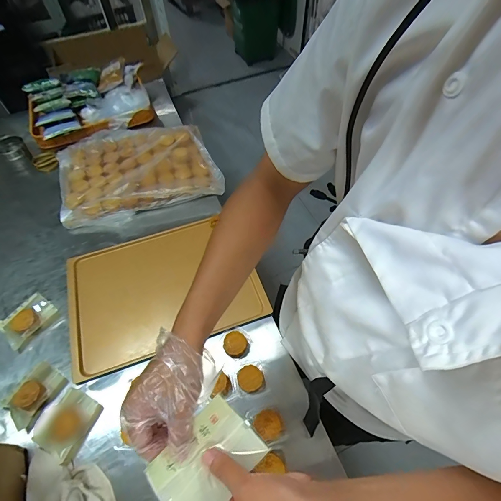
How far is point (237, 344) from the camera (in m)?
0.638
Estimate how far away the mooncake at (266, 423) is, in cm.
56.5
